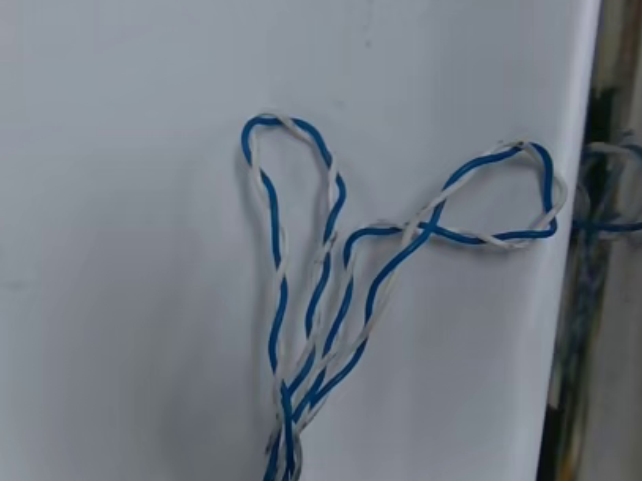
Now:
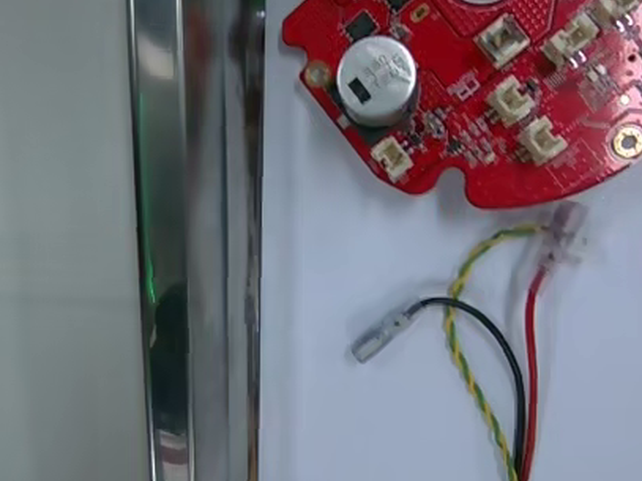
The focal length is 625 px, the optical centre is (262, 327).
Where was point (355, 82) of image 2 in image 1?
out of view
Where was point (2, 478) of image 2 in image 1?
out of view
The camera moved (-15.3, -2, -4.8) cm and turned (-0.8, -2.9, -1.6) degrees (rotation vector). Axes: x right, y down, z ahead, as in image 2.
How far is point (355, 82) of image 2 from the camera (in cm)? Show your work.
Match in image 1: out of view, so can't triangulate
Depth: about 12.5 cm
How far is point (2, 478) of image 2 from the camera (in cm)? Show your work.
Match in image 1: out of view, so can't triangulate
Depth: about 18.8 cm
